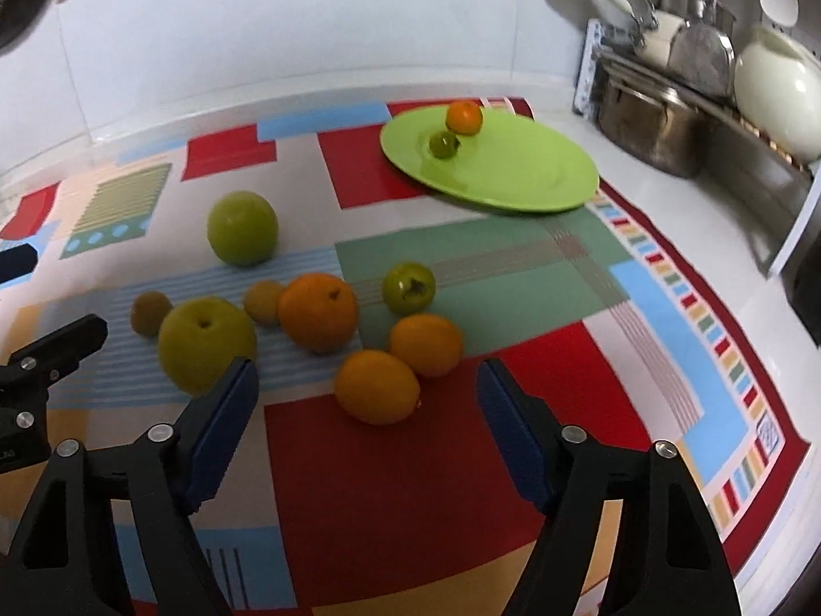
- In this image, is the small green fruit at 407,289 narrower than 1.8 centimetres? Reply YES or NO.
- NO.
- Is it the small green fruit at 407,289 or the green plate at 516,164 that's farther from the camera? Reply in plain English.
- Measured from the camera, the farther of the small green fruit at 407,289 and the green plate at 516,164 is the green plate.
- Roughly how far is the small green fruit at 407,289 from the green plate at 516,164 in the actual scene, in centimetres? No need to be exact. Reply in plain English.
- The Euclidean distance from the small green fruit at 407,289 to the green plate at 516,164 measures 22 centimetres.
